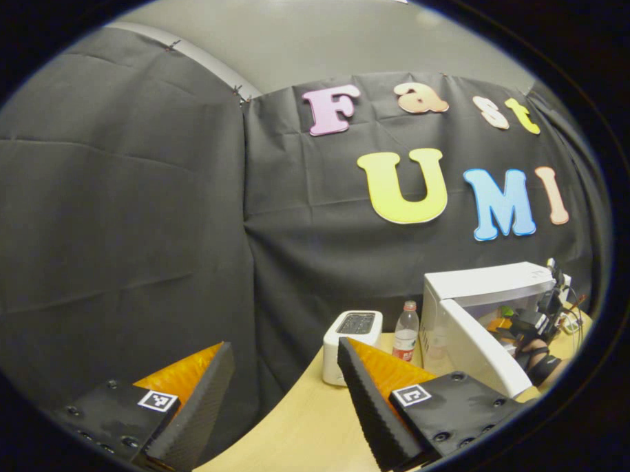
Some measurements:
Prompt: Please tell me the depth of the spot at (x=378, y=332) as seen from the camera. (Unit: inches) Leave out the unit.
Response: 18.8

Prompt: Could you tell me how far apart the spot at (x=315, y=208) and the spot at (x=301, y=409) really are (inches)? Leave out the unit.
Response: 29.7

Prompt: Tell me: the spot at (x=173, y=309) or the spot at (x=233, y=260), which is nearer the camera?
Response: spot at (x=173, y=309)

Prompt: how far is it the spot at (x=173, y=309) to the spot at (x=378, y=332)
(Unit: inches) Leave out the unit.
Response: 22.5

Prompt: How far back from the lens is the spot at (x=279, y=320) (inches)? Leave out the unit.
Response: 34.4

